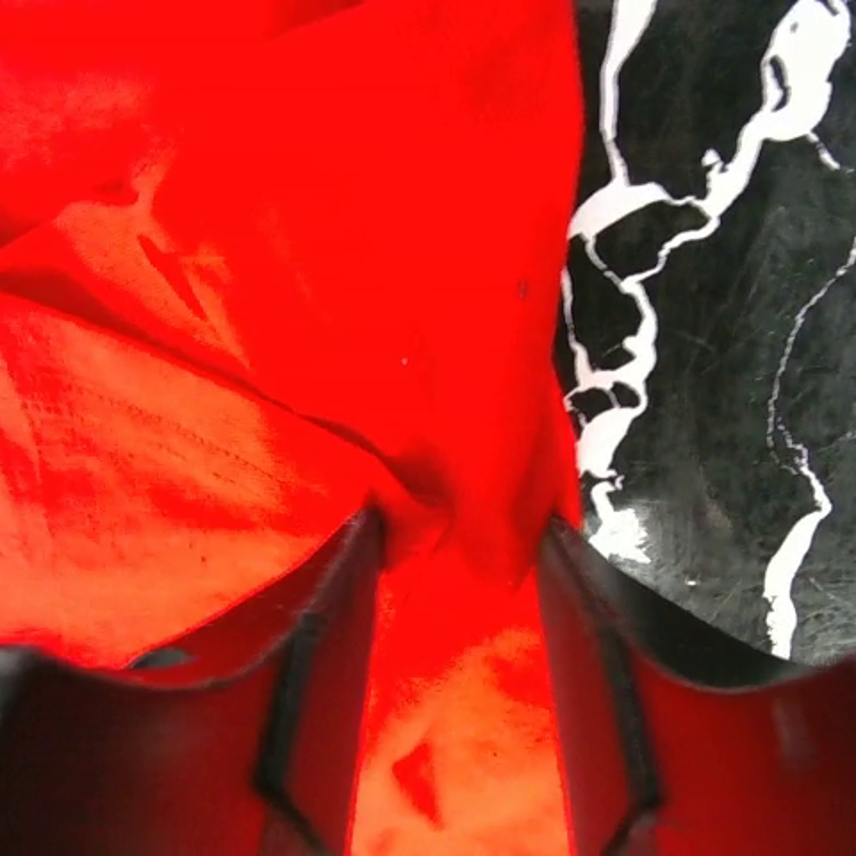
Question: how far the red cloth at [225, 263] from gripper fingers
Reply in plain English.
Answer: From the fingertips, the distance to the red cloth comes to 6.9 cm.

